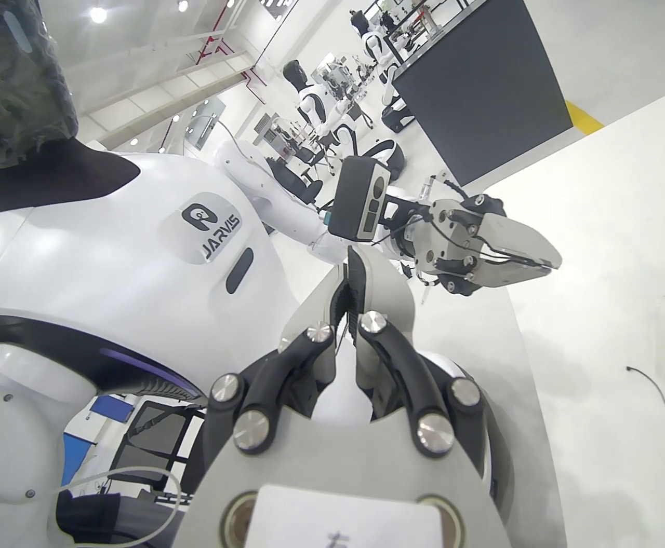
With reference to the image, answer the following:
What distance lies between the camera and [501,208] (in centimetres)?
20.3

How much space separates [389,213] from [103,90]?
6103 mm

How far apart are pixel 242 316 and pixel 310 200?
2.953 metres

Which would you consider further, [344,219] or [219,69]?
[219,69]

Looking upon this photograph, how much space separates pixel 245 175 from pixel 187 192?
0.187 m

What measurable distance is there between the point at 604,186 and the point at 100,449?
6483 millimetres

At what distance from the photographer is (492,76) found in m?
1.304

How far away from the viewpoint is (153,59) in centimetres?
416.6

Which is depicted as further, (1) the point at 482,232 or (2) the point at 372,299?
(1) the point at 482,232

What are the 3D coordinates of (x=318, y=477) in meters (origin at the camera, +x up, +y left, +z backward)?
(-0.045, 0.005, -0.050)

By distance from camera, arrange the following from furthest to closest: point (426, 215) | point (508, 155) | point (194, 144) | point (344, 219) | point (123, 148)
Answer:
point (194, 144) > point (123, 148) > point (508, 155) > point (426, 215) > point (344, 219)

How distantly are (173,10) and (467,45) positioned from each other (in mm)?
5434

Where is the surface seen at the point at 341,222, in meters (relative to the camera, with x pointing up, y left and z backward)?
(0.034, -0.001, -0.206)

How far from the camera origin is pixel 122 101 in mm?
3992

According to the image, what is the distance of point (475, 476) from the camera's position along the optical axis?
0.050 meters

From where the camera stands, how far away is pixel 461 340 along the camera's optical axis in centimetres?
97.1

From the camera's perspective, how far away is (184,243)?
0.791ft

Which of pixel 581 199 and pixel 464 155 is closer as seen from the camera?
pixel 581 199

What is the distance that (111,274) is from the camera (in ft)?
0.660

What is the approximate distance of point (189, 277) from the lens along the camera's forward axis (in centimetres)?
23.8

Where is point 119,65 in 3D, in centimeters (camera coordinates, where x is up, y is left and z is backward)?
(330.7, 372.6, -365.4)

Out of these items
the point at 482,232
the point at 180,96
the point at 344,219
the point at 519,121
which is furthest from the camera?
the point at 180,96

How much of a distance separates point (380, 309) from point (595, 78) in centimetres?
281.5
